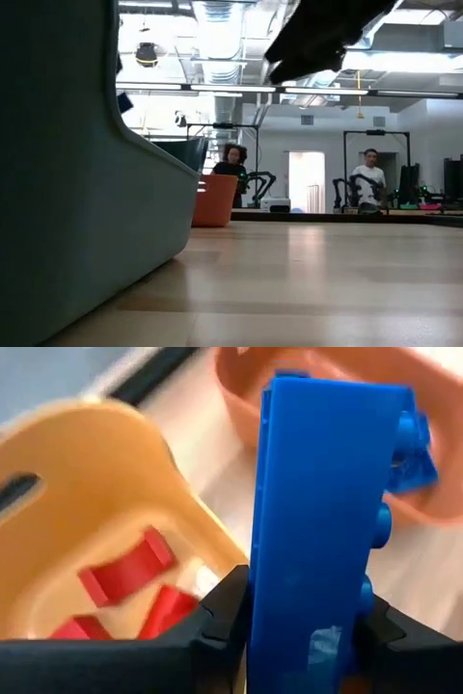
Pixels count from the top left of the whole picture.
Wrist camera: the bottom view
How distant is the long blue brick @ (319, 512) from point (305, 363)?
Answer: about 11.1 inches
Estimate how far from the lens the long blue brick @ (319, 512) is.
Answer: about 2.3 inches
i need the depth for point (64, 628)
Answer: about 8.6 inches
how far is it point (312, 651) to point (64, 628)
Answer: about 8.1 inches
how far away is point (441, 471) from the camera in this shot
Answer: about 10.0 inches
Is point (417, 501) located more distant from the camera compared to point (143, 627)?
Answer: yes
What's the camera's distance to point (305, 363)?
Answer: about 11.5 inches
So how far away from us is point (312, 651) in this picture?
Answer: about 2.7 inches
